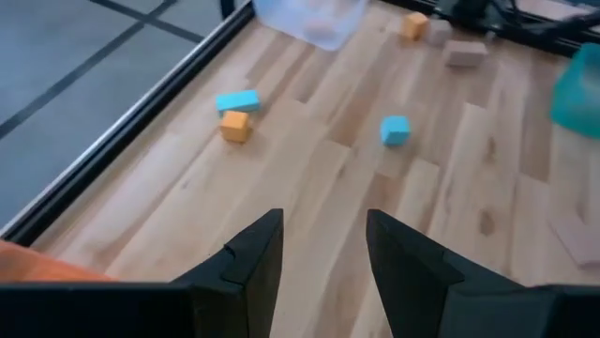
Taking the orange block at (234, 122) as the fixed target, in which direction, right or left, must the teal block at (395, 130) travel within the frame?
Left.

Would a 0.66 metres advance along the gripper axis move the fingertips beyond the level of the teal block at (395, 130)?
Yes.

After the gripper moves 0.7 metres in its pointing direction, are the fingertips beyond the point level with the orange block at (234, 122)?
Yes.

